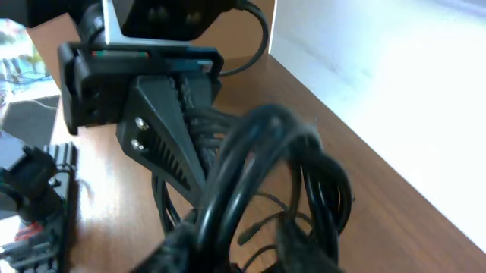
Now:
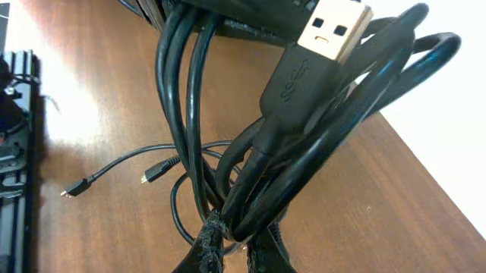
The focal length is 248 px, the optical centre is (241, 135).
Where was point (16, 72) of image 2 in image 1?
[58, 162]
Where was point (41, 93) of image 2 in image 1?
[76, 178]
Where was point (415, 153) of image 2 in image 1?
[441, 211]
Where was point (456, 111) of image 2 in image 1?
[470, 166]
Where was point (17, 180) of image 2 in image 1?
[49, 267]
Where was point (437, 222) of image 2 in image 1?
out of view
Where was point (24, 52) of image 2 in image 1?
[66, 144]
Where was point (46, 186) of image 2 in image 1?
[75, 271]
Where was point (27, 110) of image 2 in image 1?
[64, 197]
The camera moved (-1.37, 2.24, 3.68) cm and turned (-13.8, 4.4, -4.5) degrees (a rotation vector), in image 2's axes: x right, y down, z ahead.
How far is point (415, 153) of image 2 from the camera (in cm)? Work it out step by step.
In image 1: (441, 211)
Lens distortion: small
Without the rotation = (441, 211) rotated by (13.8, -4.4, 4.5) degrees = (399, 160)
Parallax in x = 399 − 415 = -16 px
Pixels from centre = 399 − 241 = 158 px
Depth = (focal length × move right − pixels from centre × move ahead) ÷ parallax = (248 × (-1.37) − 158 × 3.68) ÷ (-16) = (-339.76 − 581.44) ÷ (-16) = -921.2 ÷ (-16) = 57.6 cm
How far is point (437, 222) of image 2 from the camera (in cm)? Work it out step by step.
In image 1: out of view, so can't triangulate
Depth by eye ≈ 47.9 cm
